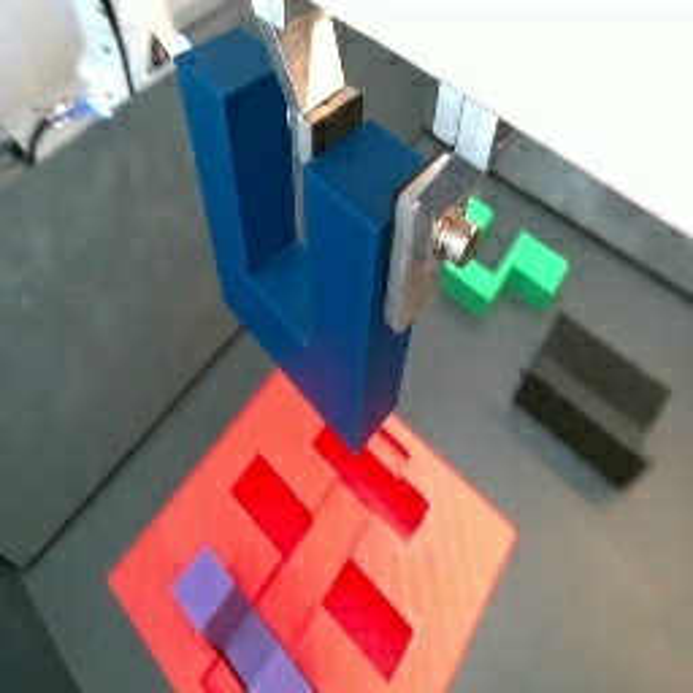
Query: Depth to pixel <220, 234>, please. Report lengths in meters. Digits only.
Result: 0.201
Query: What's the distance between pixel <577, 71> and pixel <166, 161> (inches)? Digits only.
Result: 17.5
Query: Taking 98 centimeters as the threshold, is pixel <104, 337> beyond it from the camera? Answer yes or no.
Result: No.
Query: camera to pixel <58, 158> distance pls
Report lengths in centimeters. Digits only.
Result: 37.9
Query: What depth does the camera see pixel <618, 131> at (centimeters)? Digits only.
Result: 6.3
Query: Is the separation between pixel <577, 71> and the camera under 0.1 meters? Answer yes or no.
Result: Yes.
